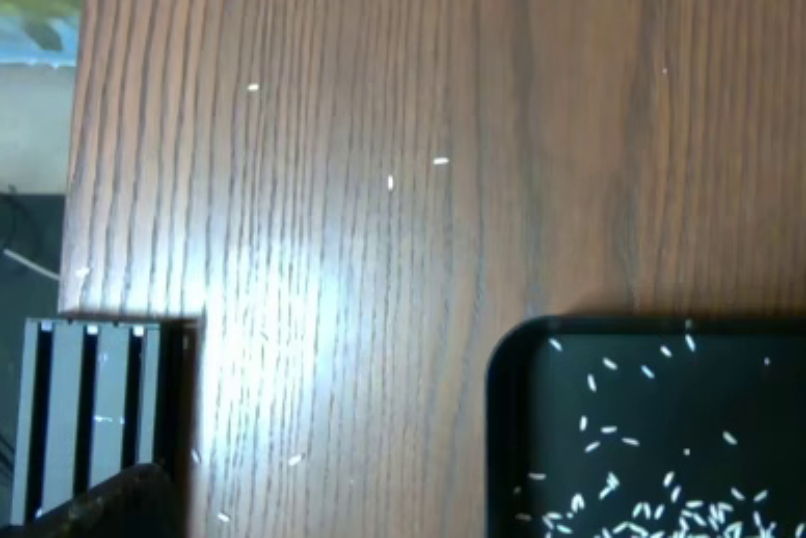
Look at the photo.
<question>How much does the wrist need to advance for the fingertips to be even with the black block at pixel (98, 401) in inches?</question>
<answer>~6.1 inches</answer>
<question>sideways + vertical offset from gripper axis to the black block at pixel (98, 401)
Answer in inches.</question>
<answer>Left: 6.6 inches, down: 4.2 inches</answer>
